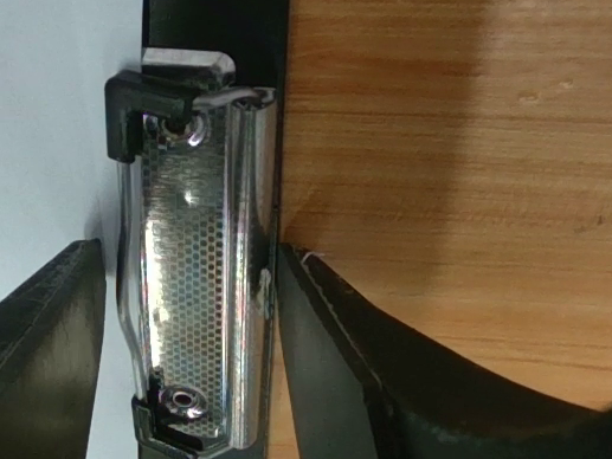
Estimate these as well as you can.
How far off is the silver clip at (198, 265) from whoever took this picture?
144 mm
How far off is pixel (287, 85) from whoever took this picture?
131 mm
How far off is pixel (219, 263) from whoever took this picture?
143 mm
